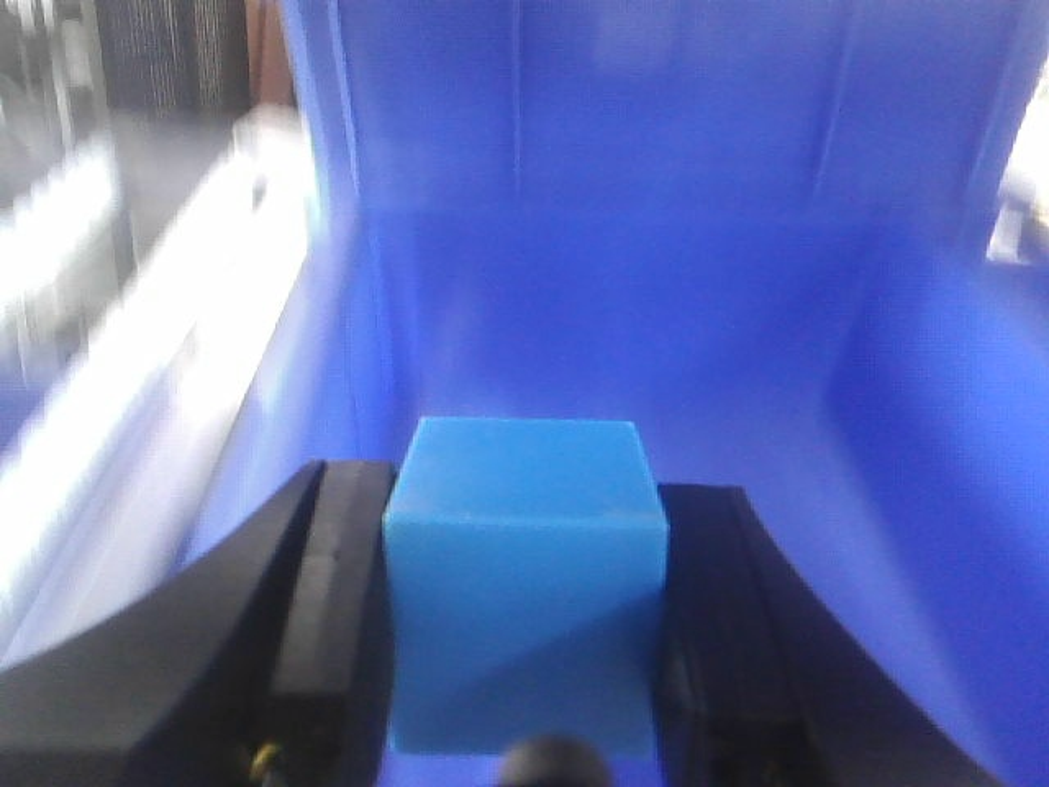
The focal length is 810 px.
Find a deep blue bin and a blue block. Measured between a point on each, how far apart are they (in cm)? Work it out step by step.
Deep blue bin: pixel (694, 220), depth ≈ 49.2 cm
Blue block: pixel (526, 525), depth ≈ 9.6 cm
Gap in the image plane ≈ 15.3 cm
Depth gap = 49.2 - 9.6 = 39.6 cm
Straight-line distance = √(gap in the image plane² + depth gap²) = √(15.3² + 39.6²) = 42.5 cm
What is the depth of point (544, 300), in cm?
52.2
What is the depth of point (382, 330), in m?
0.527
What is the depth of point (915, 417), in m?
0.454
